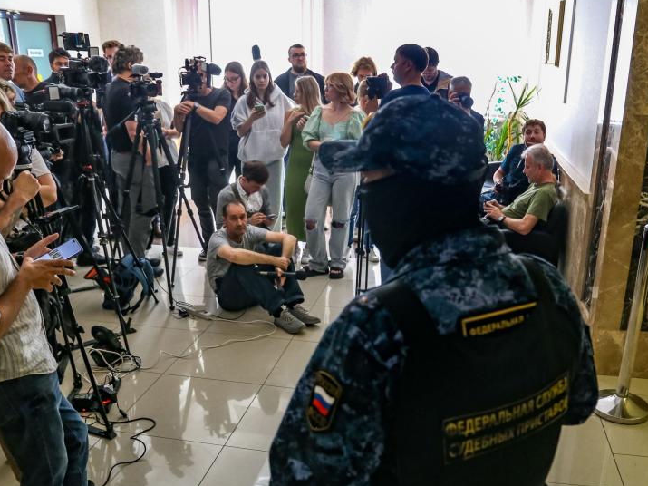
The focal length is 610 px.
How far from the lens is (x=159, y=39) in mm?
8608

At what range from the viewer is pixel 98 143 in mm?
3957

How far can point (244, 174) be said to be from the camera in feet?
13.3

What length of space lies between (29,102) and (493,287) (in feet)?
14.0

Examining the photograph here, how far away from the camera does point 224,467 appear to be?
244cm

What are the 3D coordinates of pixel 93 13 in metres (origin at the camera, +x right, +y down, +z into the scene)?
(-3.19, -3.19, 8.50)

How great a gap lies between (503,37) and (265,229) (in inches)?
209

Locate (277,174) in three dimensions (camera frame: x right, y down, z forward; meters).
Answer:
(-0.37, -0.55, 4.86)

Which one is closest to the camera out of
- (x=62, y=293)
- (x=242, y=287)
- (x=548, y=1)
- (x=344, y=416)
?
(x=344, y=416)

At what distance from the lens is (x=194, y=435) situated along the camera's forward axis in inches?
105

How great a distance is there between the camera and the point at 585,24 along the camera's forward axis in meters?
4.08

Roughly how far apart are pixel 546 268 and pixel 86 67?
326cm

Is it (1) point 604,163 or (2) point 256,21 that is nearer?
(1) point 604,163

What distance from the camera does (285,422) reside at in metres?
0.96

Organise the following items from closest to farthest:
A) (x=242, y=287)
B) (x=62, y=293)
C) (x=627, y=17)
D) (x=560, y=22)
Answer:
1. (x=62, y=293)
2. (x=627, y=17)
3. (x=242, y=287)
4. (x=560, y=22)

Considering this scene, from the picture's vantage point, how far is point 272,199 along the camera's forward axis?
4872 millimetres

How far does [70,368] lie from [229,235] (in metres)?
1.20

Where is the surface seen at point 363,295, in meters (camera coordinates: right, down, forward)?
(0.06, 0.08, 0.91)

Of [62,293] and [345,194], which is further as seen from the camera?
[345,194]

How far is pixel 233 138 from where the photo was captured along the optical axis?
5.35 meters

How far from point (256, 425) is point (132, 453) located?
53cm

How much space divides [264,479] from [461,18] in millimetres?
6996

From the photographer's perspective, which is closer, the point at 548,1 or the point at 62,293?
the point at 62,293
